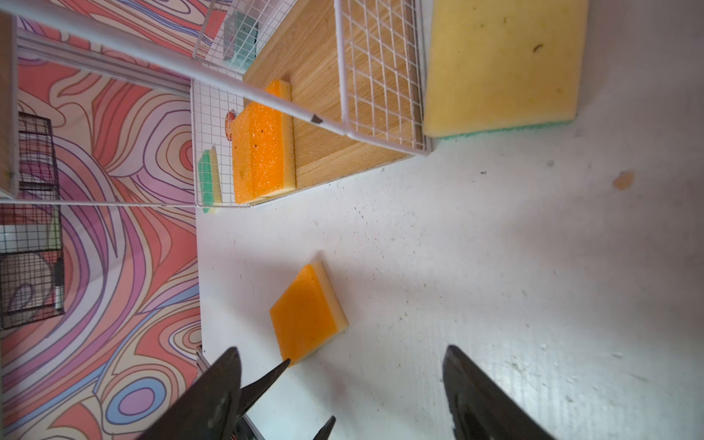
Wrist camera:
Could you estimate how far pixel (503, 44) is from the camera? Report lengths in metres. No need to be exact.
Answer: Maybe 0.12 m.
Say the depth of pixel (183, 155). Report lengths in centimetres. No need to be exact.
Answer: That's 74 cm.
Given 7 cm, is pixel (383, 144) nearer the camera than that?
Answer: no
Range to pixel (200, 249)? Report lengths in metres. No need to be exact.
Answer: Somewhere near 0.67 m.
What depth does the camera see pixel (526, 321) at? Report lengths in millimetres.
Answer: Somewhere near 134 mm.
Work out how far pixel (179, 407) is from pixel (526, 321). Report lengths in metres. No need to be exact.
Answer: Best guess: 0.16 m.
